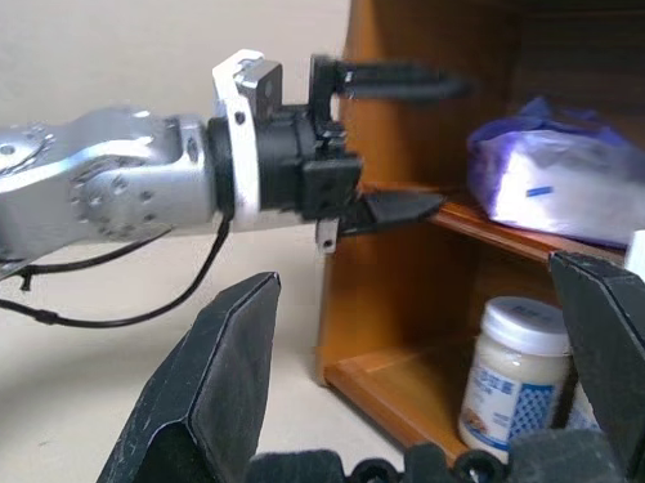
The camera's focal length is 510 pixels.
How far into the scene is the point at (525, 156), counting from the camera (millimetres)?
249 millimetres
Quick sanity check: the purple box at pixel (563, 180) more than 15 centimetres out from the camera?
yep
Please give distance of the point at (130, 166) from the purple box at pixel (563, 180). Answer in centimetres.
20.1 centimetres
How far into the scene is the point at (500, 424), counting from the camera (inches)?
11.1 inches
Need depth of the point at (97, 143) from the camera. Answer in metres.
0.215 metres
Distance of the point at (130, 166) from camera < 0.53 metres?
yep
